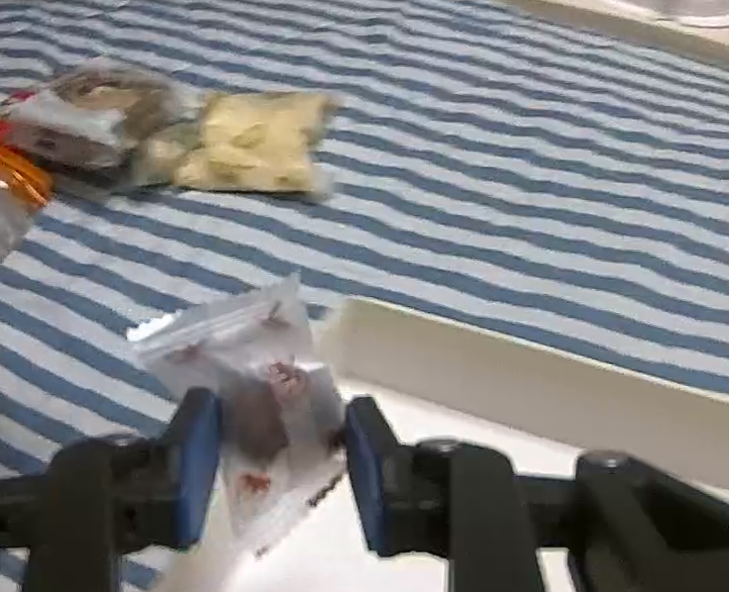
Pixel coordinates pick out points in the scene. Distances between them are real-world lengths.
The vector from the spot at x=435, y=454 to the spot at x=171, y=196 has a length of 32.8 cm.
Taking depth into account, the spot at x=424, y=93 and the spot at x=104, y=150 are 20.9 cm apart.
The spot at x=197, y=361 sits 14.4 cm from the camera.
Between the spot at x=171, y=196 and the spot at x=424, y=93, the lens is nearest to the spot at x=171, y=196.
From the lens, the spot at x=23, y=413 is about 30.8 cm away.
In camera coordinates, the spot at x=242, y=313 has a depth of 15.0 cm.
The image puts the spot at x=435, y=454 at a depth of 10.4 cm.
